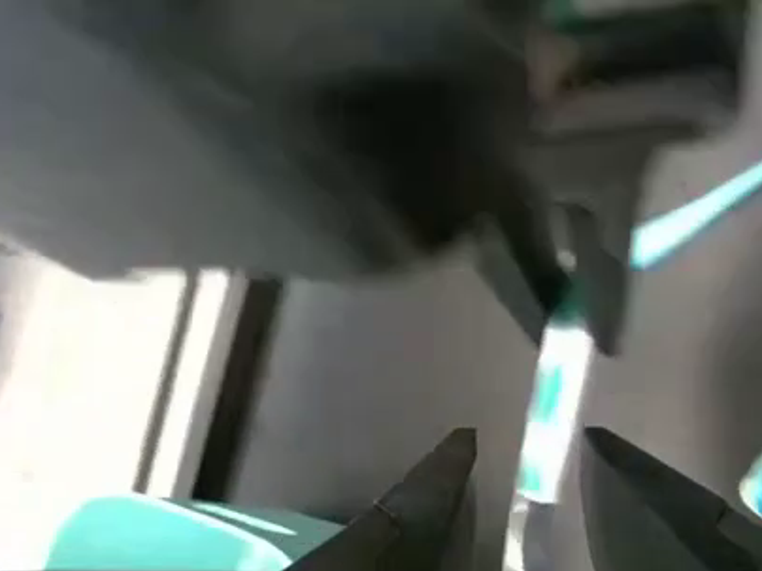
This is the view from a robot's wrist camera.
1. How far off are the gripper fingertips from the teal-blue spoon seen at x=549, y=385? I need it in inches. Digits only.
1.1
